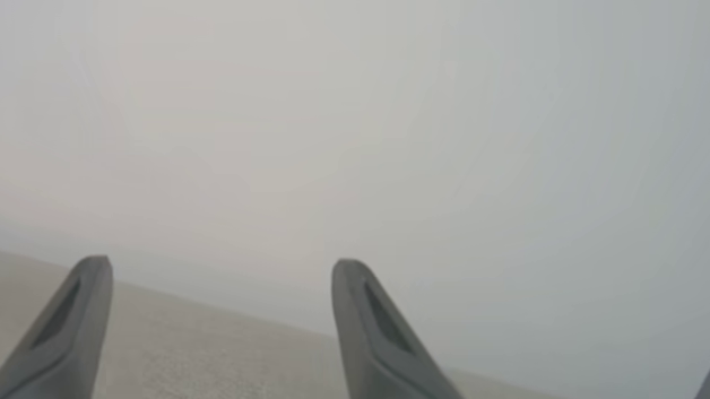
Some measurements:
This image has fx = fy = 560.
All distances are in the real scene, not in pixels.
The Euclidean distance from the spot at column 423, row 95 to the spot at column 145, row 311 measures 29 cm.
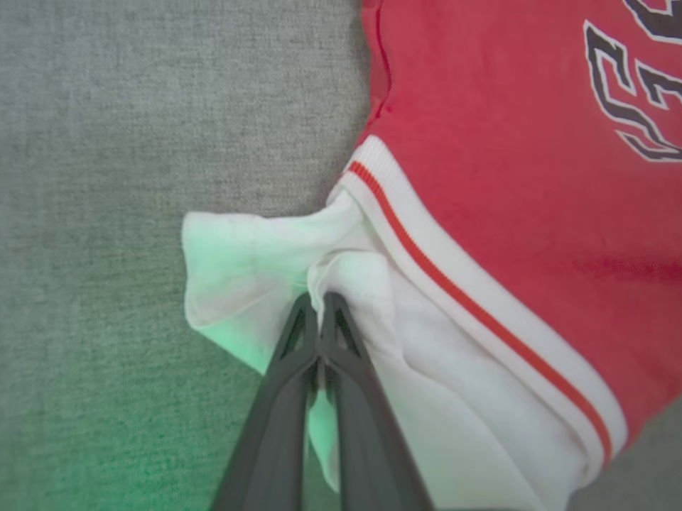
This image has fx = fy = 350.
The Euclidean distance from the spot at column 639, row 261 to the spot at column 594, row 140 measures 5 cm.
